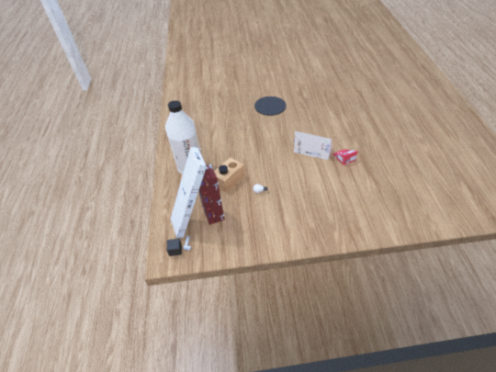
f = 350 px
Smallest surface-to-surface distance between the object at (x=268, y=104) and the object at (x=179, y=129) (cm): 26.8
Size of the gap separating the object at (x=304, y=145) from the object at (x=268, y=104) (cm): 14.2
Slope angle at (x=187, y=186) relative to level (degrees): 67
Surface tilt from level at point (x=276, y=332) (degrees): 0
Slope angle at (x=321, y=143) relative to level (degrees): 90
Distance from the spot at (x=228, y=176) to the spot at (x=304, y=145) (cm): 23.6
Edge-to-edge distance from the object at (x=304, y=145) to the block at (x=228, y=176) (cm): 16.3
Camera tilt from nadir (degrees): 44
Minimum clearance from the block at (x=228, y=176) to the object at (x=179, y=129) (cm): 6.4
